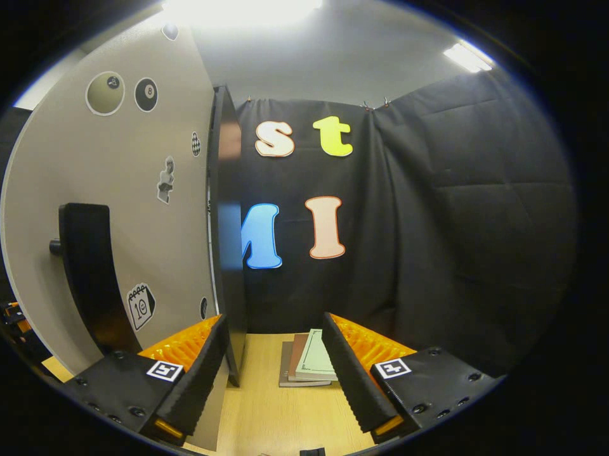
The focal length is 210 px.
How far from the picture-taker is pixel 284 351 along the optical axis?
24.69 inches

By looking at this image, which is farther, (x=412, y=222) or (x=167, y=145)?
(x=412, y=222)

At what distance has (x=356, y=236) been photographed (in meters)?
0.934

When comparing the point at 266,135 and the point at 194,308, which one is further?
the point at 266,135

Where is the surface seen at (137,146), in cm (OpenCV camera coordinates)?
(-13.7, -8.2, 11.7)

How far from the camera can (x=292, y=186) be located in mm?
910

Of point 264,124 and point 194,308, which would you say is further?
point 264,124

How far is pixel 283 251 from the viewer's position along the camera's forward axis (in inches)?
34.76

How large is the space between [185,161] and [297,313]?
86.9cm

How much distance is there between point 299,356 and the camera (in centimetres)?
54.5

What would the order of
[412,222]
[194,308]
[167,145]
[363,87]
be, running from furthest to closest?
[363,87]
[412,222]
[194,308]
[167,145]

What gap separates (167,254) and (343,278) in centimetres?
83.5

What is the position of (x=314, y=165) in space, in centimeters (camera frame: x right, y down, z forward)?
(5.4, -33.9, 93.8)

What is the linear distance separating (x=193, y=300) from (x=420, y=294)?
2.799 feet

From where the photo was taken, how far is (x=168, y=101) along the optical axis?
15.5 centimetres

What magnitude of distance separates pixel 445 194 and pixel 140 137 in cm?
90.3

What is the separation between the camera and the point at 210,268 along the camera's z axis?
0.340 m

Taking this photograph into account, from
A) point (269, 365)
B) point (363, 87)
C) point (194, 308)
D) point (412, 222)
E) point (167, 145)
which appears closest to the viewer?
point (167, 145)

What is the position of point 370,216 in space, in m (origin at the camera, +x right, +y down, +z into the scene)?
(0.313, -0.063, 0.925)

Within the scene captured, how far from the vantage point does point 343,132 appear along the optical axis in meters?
0.984

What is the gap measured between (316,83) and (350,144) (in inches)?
23.50

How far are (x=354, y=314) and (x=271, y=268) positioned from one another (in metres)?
0.490

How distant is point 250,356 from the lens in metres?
0.606
